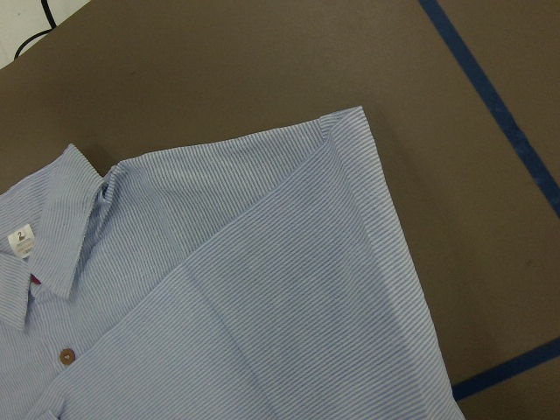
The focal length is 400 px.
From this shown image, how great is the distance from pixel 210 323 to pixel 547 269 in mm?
229

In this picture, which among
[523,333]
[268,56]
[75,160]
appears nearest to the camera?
[523,333]

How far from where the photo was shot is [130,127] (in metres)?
0.33

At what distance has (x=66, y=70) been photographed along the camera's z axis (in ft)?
1.13

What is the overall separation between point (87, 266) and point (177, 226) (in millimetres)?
83

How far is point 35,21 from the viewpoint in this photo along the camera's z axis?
477 millimetres

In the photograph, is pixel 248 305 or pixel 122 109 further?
pixel 122 109

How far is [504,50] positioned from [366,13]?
96mm

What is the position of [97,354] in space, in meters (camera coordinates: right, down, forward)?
(-0.144, 0.115, 0.318)

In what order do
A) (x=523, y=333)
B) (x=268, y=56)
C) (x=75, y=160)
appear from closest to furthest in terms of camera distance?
(x=523, y=333) < (x=268, y=56) < (x=75, y=160)

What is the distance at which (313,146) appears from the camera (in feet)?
0.94

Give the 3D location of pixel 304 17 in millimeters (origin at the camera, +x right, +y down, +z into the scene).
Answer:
(18, -140, 298)

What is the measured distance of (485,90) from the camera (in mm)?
266

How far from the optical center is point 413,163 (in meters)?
0.27

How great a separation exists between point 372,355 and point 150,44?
288mm

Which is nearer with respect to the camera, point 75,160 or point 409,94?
point 409,94

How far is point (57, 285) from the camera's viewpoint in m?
0.32

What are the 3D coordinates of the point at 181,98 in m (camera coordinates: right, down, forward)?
(-0.078, -0.087, 0.318)

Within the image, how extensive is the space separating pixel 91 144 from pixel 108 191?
0.05m

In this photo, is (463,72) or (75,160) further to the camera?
(75,160)

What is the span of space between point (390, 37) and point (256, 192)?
5.67 inches

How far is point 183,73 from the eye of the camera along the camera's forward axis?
318 millimetres

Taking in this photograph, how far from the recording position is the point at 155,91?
32.3 centimetres
